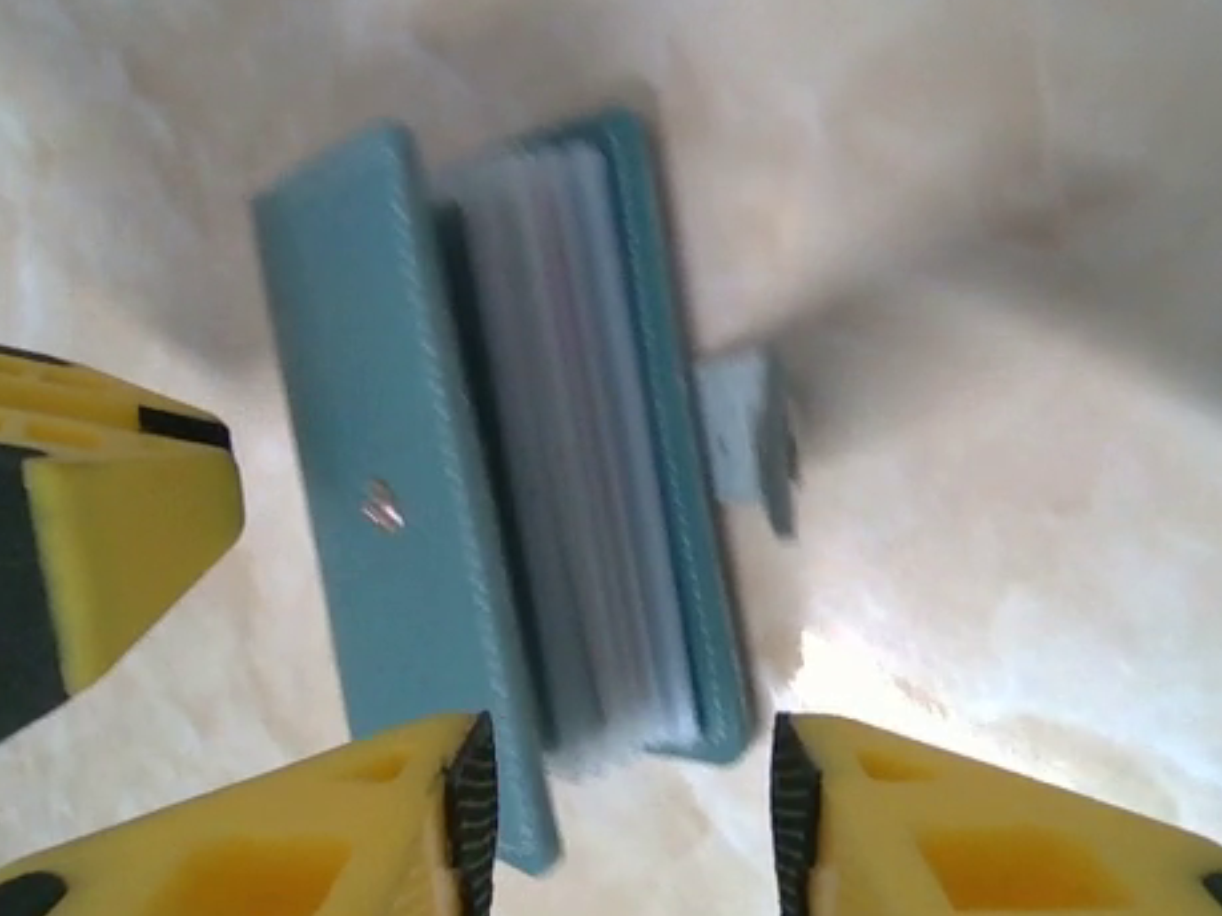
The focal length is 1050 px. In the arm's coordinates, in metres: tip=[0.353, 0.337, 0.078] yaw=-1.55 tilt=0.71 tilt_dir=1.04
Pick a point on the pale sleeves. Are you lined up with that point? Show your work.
Pale sleeves: at (576, 438)
Spot straight below the gripper: (915, 580)
Gap right in the picture ~ -0.046 m
Gap up in the picture ~ 0.019 m
Picture right, in the arm's axes = (cos(yaw), sin(yaw)) = (cos(-1.55), sin(-1.55)) = (0.021, -1.000)
Picture up, in the arm's axes = (-sin(yaw), cos(yaw)) = (1.000, 0.021)
Move = gap right * picture right + gap up * picture up = -0.046 * (0.021, -1.000) + 0.019 * (1.000, 0.021) = (0.018, 0.046) m
New position = tip + move = (0.353, 0.337) + (0.018, 0.046) = (0.371, 0.383) m
Length of the move = sqrt(0.018**2 + 0.046**2) = 0.049 m
Lined up (within 0.02 m)? 0.049 >= 0.02, so no
